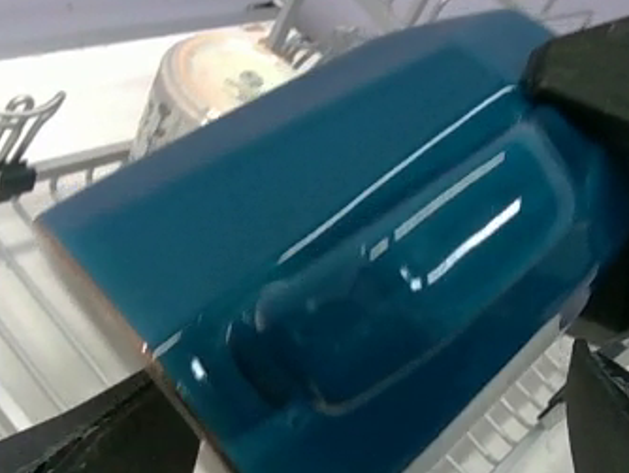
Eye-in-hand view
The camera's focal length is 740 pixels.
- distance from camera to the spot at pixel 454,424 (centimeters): 12.7
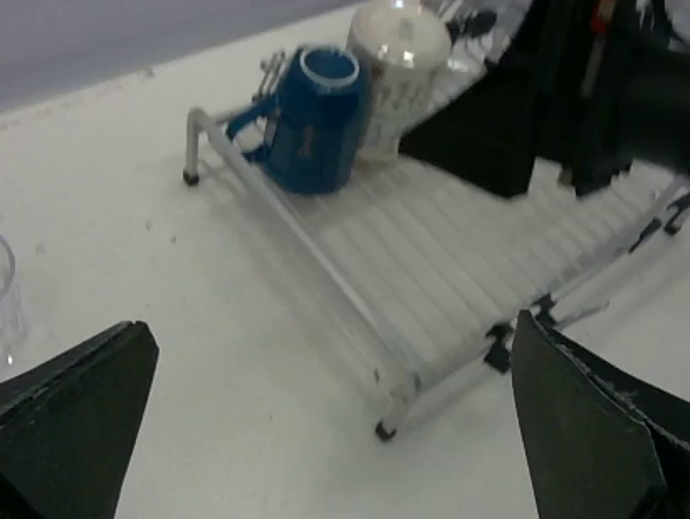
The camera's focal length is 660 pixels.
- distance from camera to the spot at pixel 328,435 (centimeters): 50.0
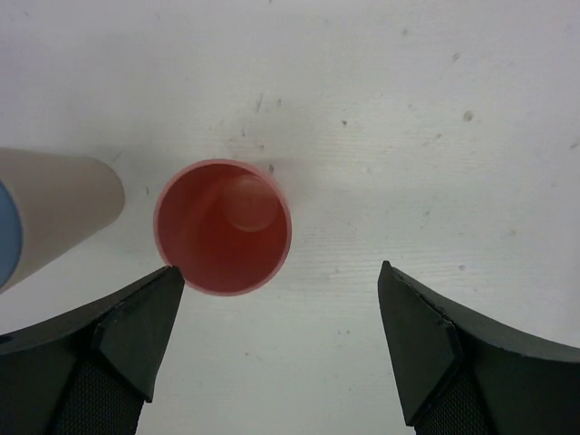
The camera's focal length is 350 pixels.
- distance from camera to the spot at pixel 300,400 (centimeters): 33.9
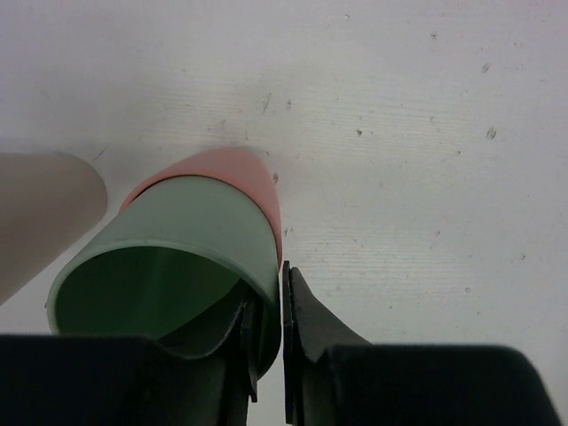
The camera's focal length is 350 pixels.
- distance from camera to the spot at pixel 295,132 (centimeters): 24.9
